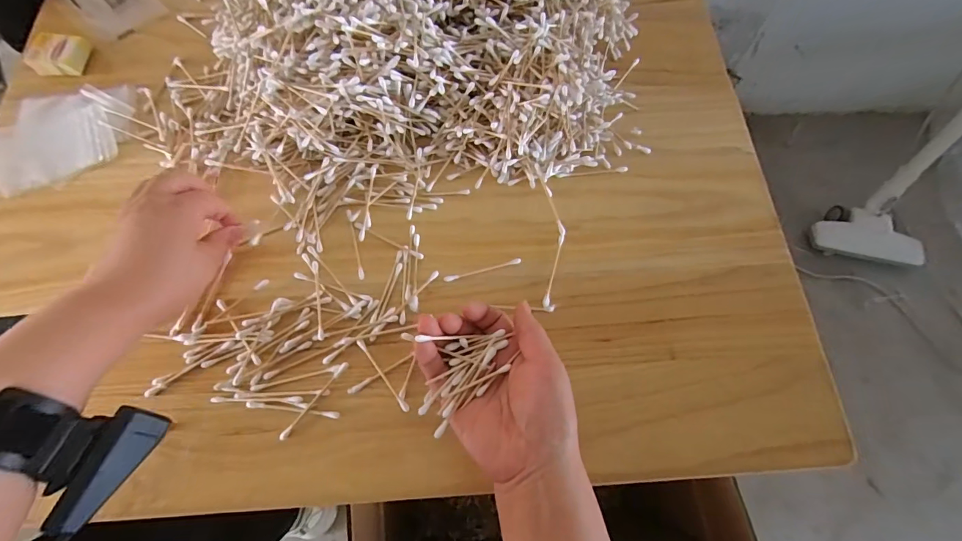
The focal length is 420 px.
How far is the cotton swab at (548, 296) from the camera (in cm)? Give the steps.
Opposite edges: (558, 239), (547, 312)
Actual size ~ 6.6 cm
Size in pixels = sqrt((558 - 547)**2 + (312 - 239)**2) = 74 px
Depth = focal length * actual size / size in pixels = 420 * 6.6 / 74 = 37.5 cm
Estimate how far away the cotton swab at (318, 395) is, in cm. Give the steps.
Opposite edges: (344, 362), (283, 440)
Actual size ~ 7.8 cm
Size in pixels = sqrt((344 - 283)**2 + (440 - 362)**2) = 99 px
Depth = focal length * actual size / size in pixels = 420 * 7.8 / 99 = 33.1 cm
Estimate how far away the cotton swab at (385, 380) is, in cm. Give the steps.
Opposite edges: (359, 341), (407, 411)
Actual size ~ 6.9 cm
Size in pixels = sqrt((407 - 359)**2 + (411 - 341)**2) = 85 px
Depth = focal length * actual size / size in pixels = 420 * 6.9 / 85 = 34.1 cm
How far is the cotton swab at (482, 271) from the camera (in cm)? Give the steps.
Opposite edges: (443, 280), (521, 260)
Actual size ~ 7.2 cm
Size in pixels = sqrt((521 - 443)**2 + (280 - 260)**2) = 81 px
Depth = focal length * actual size / size in pixels = 420 * 7.2 / 81 = 37.3 cm
